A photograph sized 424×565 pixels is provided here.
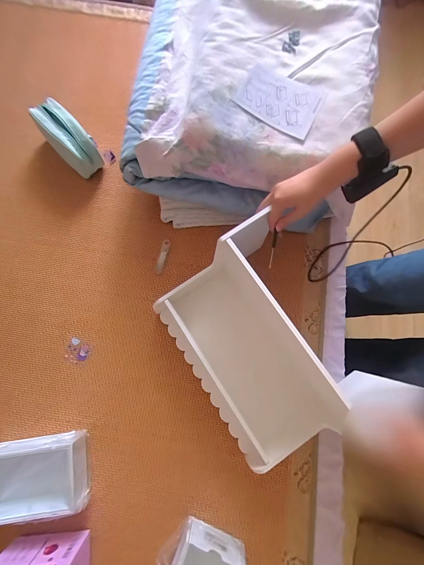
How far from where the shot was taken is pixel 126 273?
23.28 inches

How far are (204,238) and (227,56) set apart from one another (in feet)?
1.122

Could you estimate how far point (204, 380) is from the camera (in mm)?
521

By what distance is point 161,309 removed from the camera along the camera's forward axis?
1.812ft

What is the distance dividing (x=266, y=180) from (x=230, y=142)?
9.5 centimetres

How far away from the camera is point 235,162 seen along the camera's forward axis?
0.423 meters

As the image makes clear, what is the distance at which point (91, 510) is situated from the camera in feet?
1.637

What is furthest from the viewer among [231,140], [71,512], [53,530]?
[53,530]

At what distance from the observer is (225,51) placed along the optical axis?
1.344 ft

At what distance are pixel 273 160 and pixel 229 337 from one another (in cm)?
35.3

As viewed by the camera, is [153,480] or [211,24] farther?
[153,480]

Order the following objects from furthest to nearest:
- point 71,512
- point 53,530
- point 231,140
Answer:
point 53,530 > point 71,512 > point 231,140

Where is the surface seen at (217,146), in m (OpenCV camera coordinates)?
(0.009, -0.226, 0.403)

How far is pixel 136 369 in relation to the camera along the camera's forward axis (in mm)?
552

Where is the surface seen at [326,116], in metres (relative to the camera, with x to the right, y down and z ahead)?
(0.195, -0.283, 0.414)

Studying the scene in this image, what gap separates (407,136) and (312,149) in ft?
0.448

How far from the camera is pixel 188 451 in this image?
0.518 metres

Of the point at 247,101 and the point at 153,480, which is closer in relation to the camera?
the point at 247,101

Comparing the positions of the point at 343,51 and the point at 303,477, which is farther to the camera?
the point at 303,477

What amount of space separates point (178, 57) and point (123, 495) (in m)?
0.880

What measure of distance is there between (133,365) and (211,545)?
36.1 centimetres

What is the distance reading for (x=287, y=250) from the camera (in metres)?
0.596

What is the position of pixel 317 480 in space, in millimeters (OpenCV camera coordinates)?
(215, 403, 494)
